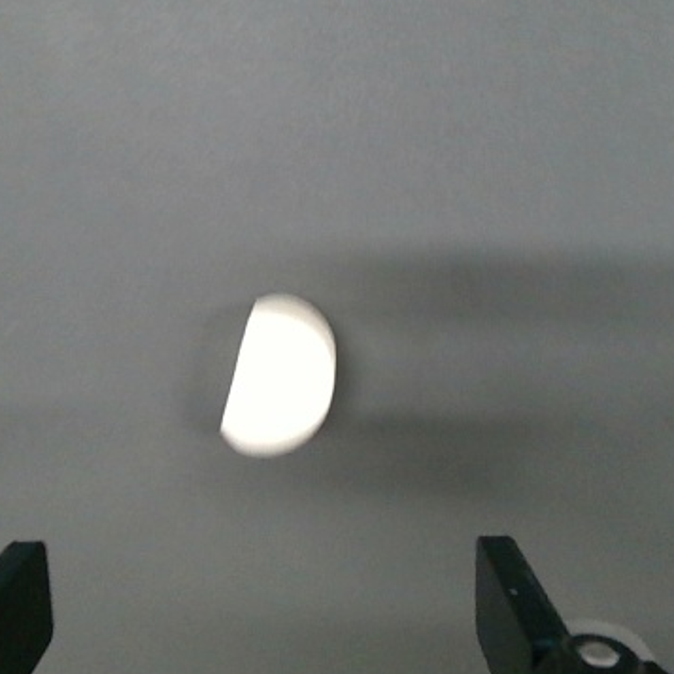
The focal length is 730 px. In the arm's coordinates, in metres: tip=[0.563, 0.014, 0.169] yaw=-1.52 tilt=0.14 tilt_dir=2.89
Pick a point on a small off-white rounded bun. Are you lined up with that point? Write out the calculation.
Small off-white rounded bun: pixel (282, 387)
Going straight down, the gripper lands at: (301, 381)
Error right in the image ≈ -0.008 m
Error up in the image ≈ -0.002 m
Image right, in the arm's axes = (cos(yaw), sin(yaw)) = (cos(-1.52), sin(-1.52)) = (0.051, -0.999)
Image up, in the arm's axes = (-sin(yaw), cos(yaw)) = (0.999, 0.051)
Move = error right · image right + error up · image up = -0.008 · (0.051, -0.999) + (-0.002) · (0.999, 0.051) = (-0.002, 0.008) m
Target = tip + move = (0.563, 0.014) + (-0.002, 0.008) = (0.561, 0.022) m
Length of the move = √((-0.002)² + 0.008²) = 0.008 m
Lined up (within 0.02 m)? 0.008 < 0.02, so yes
